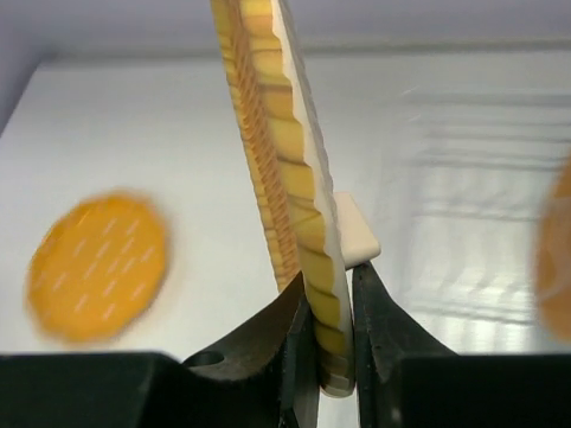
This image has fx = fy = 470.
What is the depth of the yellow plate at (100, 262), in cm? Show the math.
True span ≈ 18.6 cm
Edges: (38, 320), (157, 216)
Span in pixels = √((157 - 38)² + (320 - 216)²) = 158 px
Depth = focal length · true span / span in pixels = 470 · 18.6 / 158 = 55.3 cm
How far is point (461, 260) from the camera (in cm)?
50.4
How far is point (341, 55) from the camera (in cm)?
68.2
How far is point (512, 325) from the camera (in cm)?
46.3
